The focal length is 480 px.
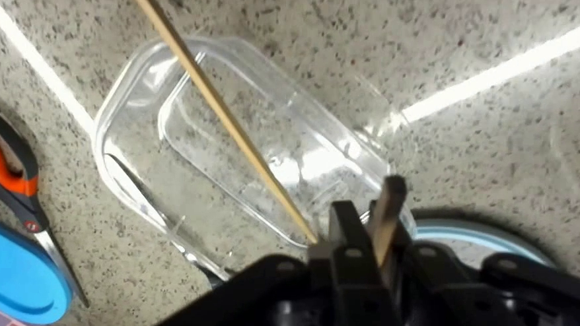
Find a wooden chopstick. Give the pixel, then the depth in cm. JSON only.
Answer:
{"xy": [384, 225], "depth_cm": 15.2}

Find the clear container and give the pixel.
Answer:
(169, 169)

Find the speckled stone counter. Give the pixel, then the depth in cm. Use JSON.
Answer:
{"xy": [500, 169], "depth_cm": 30.7}

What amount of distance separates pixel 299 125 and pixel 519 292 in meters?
0.22

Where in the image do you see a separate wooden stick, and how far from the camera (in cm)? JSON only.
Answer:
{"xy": [223, 113], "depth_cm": 26.7}

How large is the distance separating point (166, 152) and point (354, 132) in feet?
0.45

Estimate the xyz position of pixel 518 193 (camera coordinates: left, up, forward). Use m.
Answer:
(-0.145, -0.019, 0.312)

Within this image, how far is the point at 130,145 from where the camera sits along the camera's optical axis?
35.8cm

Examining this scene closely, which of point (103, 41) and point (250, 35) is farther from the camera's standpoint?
point (103, 41)

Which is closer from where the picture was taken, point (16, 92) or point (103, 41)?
point (103, 41)

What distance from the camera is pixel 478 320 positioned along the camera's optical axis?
0.308 feet

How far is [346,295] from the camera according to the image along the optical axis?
0.334ft

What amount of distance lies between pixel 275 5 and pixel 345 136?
0.09 metres

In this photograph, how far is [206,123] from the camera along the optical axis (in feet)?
1.10

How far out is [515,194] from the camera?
31.2 centimetres

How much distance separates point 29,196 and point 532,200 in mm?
377

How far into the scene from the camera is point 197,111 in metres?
0.33

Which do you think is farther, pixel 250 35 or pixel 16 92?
pixel 16 92

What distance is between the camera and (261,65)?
305 mm

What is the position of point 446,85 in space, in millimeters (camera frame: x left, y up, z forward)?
(-92, 45, 289)

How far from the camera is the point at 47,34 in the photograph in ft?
1.08
